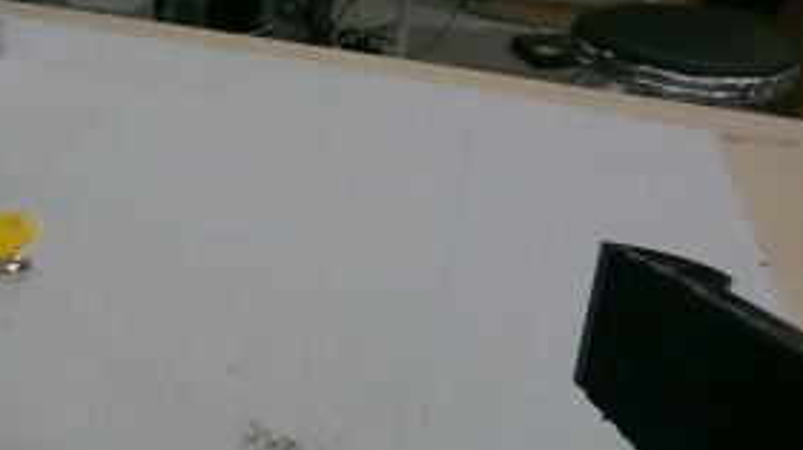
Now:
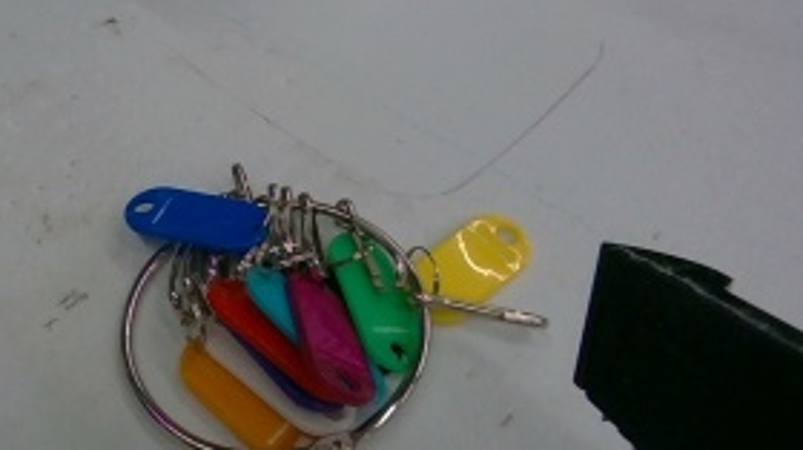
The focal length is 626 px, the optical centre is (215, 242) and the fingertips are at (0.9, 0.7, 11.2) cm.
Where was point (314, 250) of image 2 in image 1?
out of view
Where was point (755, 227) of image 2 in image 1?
[188, 183]
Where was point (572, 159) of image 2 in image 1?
[72, 172]
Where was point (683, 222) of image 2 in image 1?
[142, 189]
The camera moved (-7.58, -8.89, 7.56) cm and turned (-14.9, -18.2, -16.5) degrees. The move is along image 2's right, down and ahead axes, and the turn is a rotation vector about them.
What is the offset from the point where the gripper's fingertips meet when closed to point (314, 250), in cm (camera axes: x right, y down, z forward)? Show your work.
Same point in image 1: out of view, so can't triangulate
Depth by eye ≈ 18.1 cm
Right of the camera = (x - centre x) × depth / focal length = (314 - 215) × 18.1 / 626 = 2.9 cm
Down from the camera = (y - centre y) × depth / focal length = (250 - 242) × 18.1 / 626 = 0.2 cm
From the fingertips = (right, down, depth) - fingertips = (2.9, 0.2, 18.1) - (0.9, 0.7, 11.2) = (2.0, -0.5, 6.9) cm
Is that point where the fingertips would close? no
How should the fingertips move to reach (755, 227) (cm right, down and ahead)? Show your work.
Same point in image 1: (188, 183)
Lens distortion: small
Corrected for the turn = (188, 183) rotated by (14.9, 18.2, 16.5) degrees = (440, 30)
Shift in x = 440 - 755 = -315 px
Pixels from centre = 440 - 215 = 225 px
Depth = (focal length × move right - pixels from centre × move ahead) / shift = (626 × (-7.58) - 225 × 7.56) / (-315) = (-4745.08 - 1701) / (-315) = -6446.08 / (-315) = 20.5 cm
Right of the camera ≈ 17.9 cm
Down from the camera ≈ -0.5 cm
From the fingertips = (right, down, depth) - fingertips = (17.9, -0.5, 20.5) - (0.9, 0.7, 11.2) = (17.0, -1.2, 9.3) cm
Is that point where the fingertips would close? no
